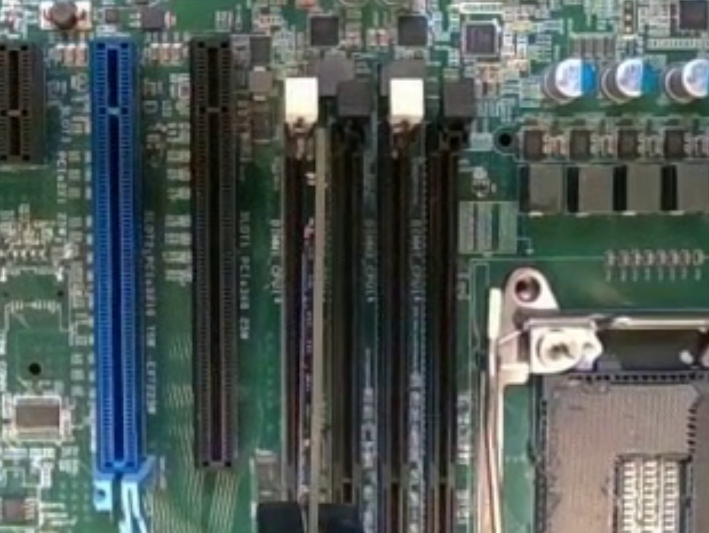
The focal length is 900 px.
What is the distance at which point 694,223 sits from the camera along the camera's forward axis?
0.673 ft

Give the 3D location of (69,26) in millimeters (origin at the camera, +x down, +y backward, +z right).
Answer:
(-51, -186, -61)

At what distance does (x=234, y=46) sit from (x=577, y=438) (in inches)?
4.44

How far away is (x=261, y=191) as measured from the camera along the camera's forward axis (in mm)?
193

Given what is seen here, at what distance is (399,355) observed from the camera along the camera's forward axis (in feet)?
0.647

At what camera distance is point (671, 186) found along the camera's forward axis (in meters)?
0.199

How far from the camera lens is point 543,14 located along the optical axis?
0.198 m

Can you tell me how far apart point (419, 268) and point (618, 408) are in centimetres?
5.3

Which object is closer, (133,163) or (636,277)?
(133,163)

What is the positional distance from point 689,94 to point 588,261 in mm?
40

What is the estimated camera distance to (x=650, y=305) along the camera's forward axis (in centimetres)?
20.5

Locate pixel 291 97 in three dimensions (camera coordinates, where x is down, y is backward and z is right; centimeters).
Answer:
(-3.3, -17.6, -1.3)

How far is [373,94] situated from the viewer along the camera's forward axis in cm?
19.4

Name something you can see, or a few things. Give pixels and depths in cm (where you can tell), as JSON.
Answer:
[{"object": "white clip", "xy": [303, 99], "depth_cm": 17.6}, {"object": "ram", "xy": [321, 319]}, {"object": "open processor socket", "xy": [652, 502], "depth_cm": 20.7}]

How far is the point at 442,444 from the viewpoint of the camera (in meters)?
0.200

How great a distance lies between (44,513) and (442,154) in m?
0.116
